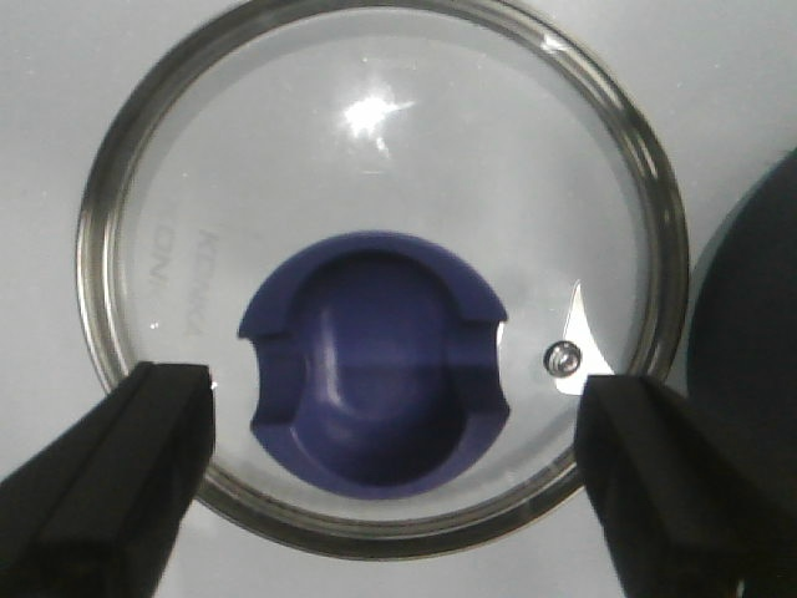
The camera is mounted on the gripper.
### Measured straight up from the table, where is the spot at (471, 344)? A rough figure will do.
5 cm

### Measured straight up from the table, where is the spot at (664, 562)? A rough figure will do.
11 cm

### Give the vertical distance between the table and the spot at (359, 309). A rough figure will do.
5 cm

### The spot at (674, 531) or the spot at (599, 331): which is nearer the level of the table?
the spot at (599, 331)

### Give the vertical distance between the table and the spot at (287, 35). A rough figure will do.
0 cm

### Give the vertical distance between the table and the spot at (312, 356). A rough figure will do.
5 cm

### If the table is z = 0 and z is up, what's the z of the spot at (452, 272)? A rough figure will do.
6 cm

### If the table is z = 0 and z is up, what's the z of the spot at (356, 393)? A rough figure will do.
5 cm

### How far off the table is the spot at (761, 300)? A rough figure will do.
3 cm

